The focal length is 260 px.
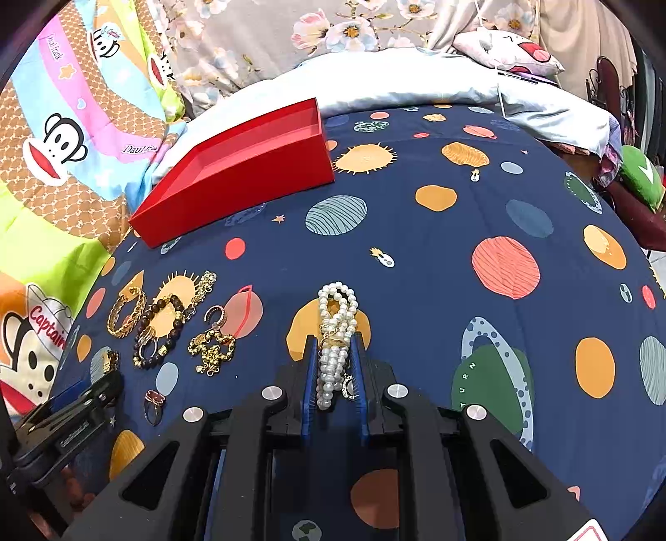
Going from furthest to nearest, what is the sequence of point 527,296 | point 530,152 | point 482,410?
point 530,152 > point 527,296 > point 482,410

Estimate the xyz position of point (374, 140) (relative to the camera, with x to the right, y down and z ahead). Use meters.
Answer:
(0.048, -0.172, 0.281)

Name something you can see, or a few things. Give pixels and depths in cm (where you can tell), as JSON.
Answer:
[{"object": "pillow", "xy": [512, 50]}, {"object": "red-stone ring", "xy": [154, 402]}, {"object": "navy planet-print cloth", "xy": [437, 250], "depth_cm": 15.3}, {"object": "white pearl necklace", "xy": [335, 325]}]

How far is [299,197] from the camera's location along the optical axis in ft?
0.752

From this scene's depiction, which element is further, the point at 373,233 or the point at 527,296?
the point at 373,233

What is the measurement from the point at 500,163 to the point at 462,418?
0.247 metres

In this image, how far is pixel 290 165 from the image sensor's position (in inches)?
8.40

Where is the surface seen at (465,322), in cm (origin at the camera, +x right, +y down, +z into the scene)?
(6.8, 2.2, 11.9)

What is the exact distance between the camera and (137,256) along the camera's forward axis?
0.270 metres

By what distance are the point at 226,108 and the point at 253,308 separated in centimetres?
92.6

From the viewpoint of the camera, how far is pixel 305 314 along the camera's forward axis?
14.9 cm

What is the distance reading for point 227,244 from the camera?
21.2cm

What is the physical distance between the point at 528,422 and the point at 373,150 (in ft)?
0.927

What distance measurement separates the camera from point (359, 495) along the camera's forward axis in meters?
0.082

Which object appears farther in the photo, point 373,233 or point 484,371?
point 373,233

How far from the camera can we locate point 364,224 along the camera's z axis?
184 millimetres

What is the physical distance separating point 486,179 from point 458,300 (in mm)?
135

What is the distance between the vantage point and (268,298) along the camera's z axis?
0.539 feet
